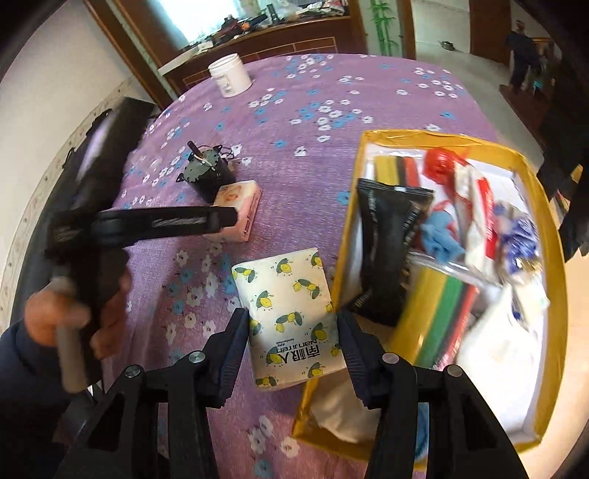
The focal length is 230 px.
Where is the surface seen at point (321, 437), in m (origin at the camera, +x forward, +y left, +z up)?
(0.121, -0.022, -0.131)

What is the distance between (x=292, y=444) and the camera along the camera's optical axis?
0.145 m

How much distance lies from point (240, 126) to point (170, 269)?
0.294 metres

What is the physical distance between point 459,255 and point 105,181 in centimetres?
23.2

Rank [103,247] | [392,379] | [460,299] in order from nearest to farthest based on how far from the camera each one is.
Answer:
[392,379]
[103,247]
[460,299]

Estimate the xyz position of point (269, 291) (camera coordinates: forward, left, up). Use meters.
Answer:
(0.120, 0.011, -0.020)

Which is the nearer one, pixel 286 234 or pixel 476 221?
pixel 476 221

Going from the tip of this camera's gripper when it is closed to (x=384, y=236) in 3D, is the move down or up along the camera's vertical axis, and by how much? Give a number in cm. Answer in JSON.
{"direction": "up", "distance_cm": 5.0}

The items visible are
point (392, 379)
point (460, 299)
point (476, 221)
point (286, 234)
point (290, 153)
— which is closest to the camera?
point (392, 379)

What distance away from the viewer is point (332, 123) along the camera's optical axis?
313 mm

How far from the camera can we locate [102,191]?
0.305 ft

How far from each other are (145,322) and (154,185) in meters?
0.285

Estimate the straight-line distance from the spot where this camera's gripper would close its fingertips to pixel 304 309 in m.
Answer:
0.015

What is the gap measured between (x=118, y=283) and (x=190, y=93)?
711 mm

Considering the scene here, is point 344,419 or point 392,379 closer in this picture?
point 392,379

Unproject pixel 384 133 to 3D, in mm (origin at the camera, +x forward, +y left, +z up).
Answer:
(224, -111, 142)

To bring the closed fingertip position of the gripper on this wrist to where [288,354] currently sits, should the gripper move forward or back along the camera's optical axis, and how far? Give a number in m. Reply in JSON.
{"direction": "back", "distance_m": 0.020}

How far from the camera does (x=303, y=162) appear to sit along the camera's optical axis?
0.284 m

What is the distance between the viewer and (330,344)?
11.3 centimetres

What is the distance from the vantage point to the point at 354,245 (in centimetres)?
20.2

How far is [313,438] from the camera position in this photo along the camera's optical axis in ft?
0.397

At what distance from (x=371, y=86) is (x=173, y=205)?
1.465ft

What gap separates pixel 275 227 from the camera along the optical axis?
0.254m

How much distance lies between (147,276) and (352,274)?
280 mm

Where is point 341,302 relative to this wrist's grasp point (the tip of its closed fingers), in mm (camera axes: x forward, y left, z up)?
(54, -41, -4)

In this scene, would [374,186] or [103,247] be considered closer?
[103,247]

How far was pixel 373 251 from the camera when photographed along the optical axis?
0.171 m
